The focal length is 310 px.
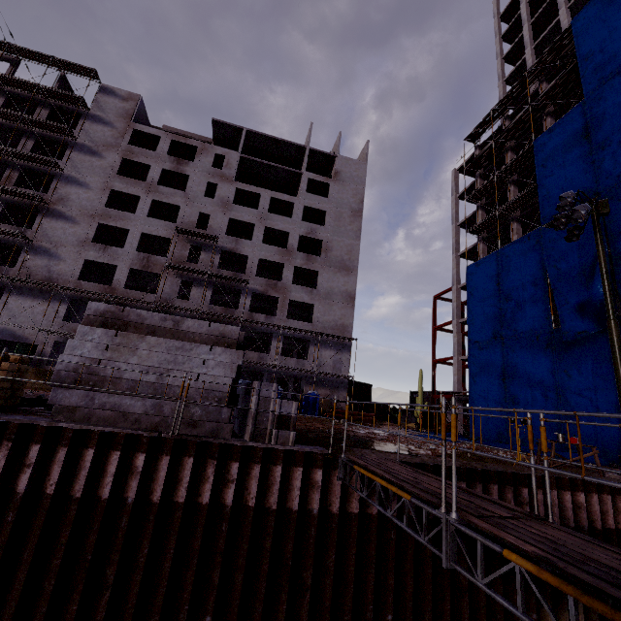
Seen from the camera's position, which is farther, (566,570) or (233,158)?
(233,158)

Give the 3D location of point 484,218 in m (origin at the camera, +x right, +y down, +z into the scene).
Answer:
(16.61, -8.74, 29.61)

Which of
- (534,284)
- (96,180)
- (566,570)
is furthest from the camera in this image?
(96,180)

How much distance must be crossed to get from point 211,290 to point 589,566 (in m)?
32.0

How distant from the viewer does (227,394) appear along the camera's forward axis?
779 centimetres

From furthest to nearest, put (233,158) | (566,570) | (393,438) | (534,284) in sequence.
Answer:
(233,158)
(534,284)
(393,438)
(566,570)

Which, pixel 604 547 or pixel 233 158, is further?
pixel 233 158

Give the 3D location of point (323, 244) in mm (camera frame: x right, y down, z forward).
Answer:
(1537, -7800, 36438)

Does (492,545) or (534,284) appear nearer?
(492,545)

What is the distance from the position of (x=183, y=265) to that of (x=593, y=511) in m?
32.9

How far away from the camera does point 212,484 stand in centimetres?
686

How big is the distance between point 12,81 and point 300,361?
133 ft

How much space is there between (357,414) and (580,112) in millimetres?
28985

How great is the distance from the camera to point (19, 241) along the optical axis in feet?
94.3

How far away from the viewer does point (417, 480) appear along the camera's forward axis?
554 centimetres

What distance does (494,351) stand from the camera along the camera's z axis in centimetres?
2542

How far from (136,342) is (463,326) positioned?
38604 mm

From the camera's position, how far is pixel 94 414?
7246 millimetres

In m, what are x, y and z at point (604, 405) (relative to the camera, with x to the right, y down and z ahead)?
(16.36, 5.26, 17.25)

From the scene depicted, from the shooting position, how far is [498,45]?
41719mm

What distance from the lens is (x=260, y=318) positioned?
32.3m

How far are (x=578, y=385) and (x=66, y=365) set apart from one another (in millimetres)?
24974

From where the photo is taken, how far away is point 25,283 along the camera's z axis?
27969 mm
